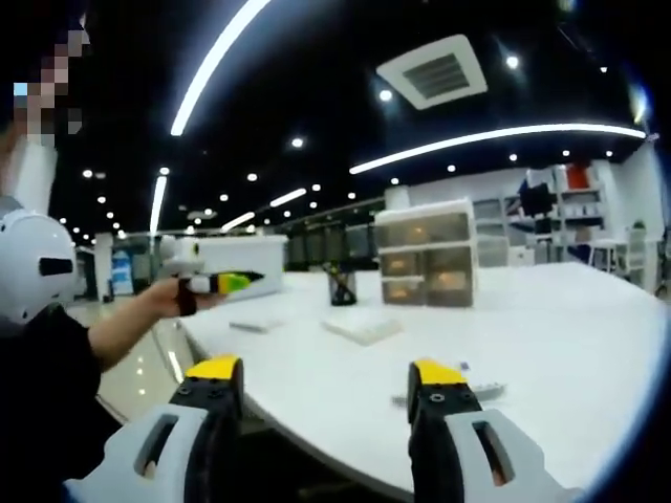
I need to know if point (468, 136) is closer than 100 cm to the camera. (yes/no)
No
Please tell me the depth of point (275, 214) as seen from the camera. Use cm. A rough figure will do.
Approximately 588 cm.
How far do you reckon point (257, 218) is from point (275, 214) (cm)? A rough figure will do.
Roughly 51 cm in a straight line.
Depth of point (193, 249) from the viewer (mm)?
I'd say 343 mm.
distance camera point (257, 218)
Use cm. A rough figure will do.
Its depth is about 584 cm.
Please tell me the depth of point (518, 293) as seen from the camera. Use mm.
I'd estimate 406 mm.
